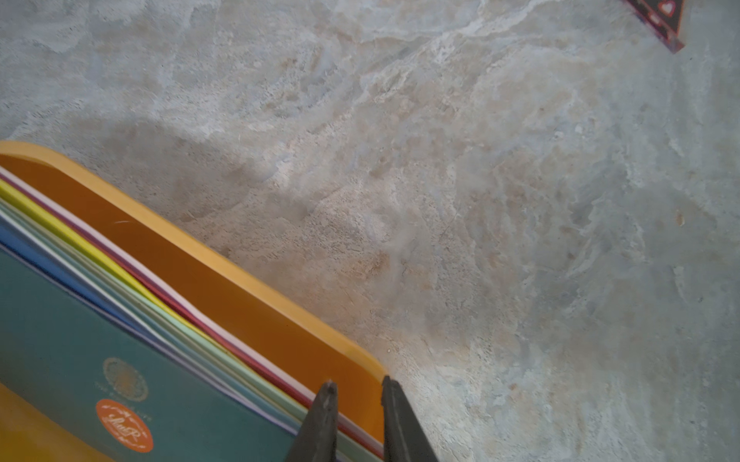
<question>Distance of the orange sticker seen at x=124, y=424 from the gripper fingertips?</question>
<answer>123 millimetres</answer>
